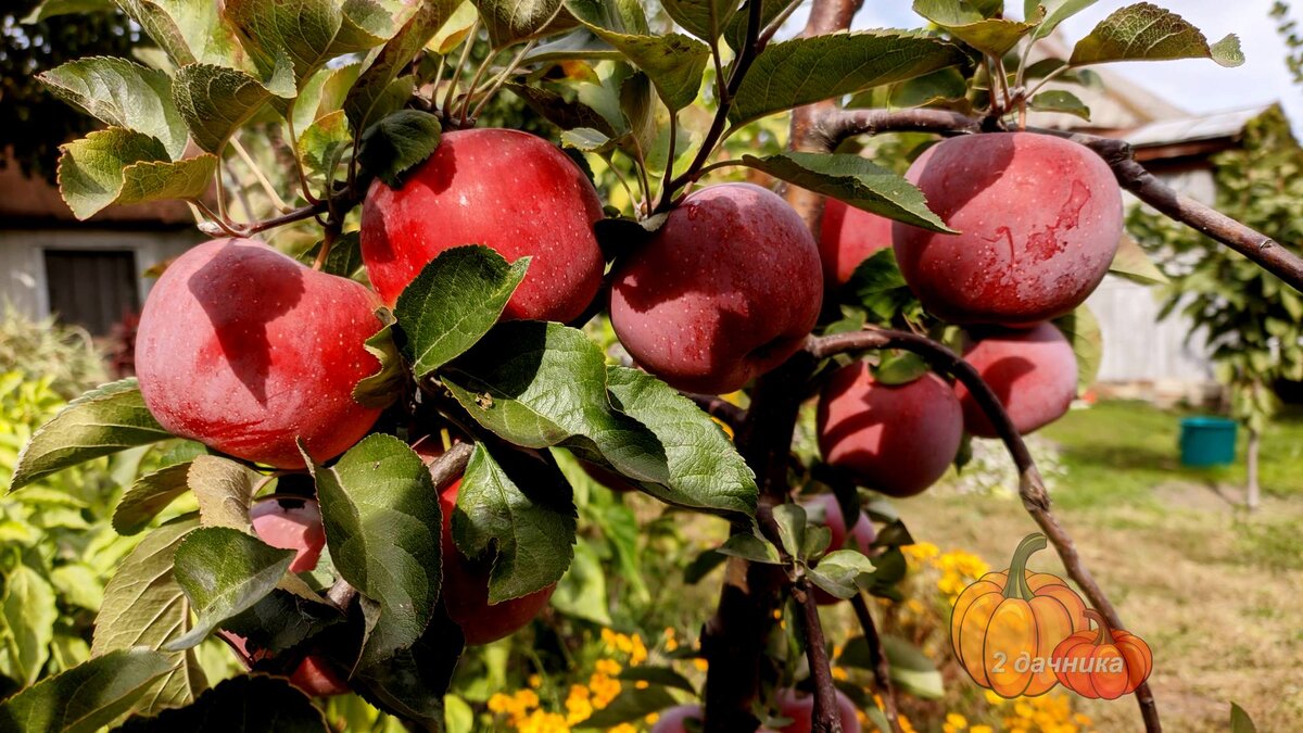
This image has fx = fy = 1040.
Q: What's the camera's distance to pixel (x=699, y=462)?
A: 34.8 centimetres.
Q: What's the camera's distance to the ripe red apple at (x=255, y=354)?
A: 34.3 centimetres.
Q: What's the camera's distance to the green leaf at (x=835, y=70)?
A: 35.4 centimetres.
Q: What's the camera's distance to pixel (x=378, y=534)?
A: 31.8 centimetres.
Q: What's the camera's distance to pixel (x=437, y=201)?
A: 35.5 centimetres.
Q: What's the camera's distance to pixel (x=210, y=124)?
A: 32.7 centimetres.
